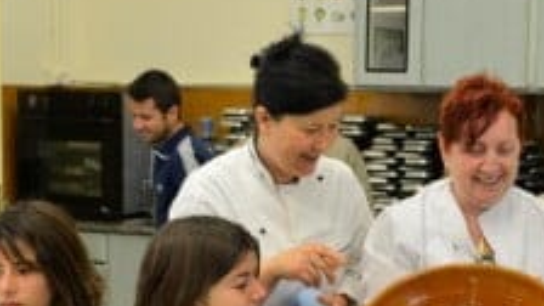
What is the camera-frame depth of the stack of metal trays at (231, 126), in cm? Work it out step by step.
Edge pixels: (228, 107), (228, 150)
Real span parallel to the image plane ≈ 19.1 cm
Apparent span = 150 - 107 = 43 px
Focal length ≈ 1230 px
Distance = focal length · real span / apparent span = 1230 · 19.1 / 43 = 546.3 cm
